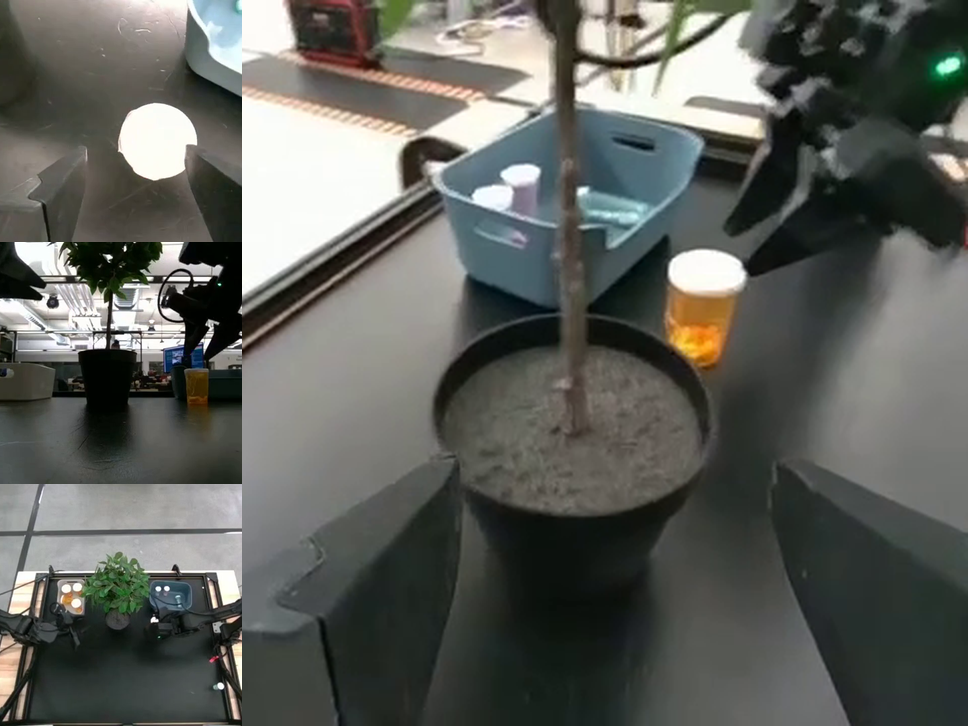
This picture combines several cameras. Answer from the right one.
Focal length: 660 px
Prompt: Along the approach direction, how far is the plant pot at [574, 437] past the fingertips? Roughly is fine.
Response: 16 centimeters

